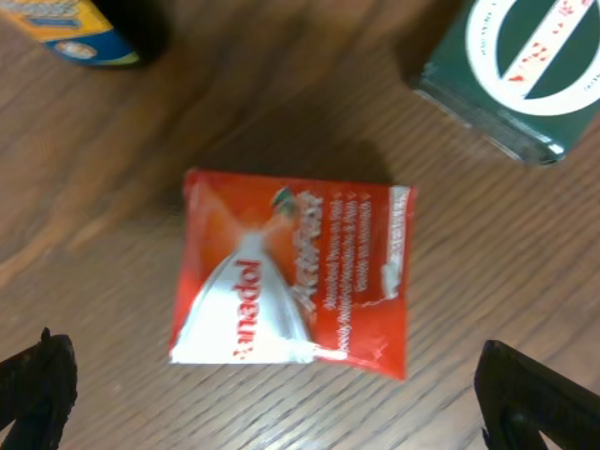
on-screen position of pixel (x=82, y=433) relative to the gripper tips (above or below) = below
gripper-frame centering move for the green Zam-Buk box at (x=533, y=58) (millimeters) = right 91, up 65
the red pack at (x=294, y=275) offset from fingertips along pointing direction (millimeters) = 48
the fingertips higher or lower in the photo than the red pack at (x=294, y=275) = lower
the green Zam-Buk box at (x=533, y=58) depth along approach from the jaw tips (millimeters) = 83
